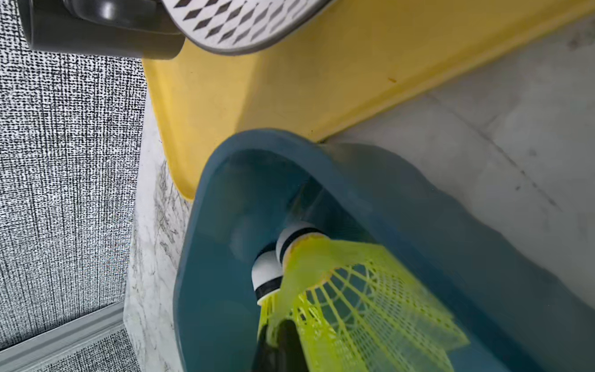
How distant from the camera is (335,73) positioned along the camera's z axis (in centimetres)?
13.8

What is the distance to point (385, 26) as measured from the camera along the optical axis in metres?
0.119

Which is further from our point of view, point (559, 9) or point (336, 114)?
point (336, 114)

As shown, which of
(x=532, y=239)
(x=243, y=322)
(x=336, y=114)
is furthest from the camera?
(x=243, y=322)

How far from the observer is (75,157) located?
36.2 centimetres

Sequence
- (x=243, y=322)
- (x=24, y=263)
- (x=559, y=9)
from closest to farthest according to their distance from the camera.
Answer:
(x=559, y=9) < (x=243, y=322) < (x=24, y=263)

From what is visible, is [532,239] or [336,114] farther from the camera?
[336,114]

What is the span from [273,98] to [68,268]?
521 millimetres

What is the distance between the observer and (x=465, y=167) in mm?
113

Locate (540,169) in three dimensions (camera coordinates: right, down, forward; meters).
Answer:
(0.075, -0.005, 0.099)

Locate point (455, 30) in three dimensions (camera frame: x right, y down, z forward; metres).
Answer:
(0.053, -0.049, 0.103)

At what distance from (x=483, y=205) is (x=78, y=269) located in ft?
1.981

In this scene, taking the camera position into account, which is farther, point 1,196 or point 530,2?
point 1,196

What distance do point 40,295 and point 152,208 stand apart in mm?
326

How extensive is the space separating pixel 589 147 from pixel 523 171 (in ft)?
0.052

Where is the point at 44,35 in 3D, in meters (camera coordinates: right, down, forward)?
(-0.159, -0.088, 0.172)

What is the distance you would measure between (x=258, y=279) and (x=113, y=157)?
34.6cm

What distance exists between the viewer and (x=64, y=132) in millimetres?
335

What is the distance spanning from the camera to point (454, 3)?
0.336 feet

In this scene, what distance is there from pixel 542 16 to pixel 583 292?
0.251 ft

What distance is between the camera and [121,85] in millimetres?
335

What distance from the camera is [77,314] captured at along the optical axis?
581 mm

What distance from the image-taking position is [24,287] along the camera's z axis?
1.496ft
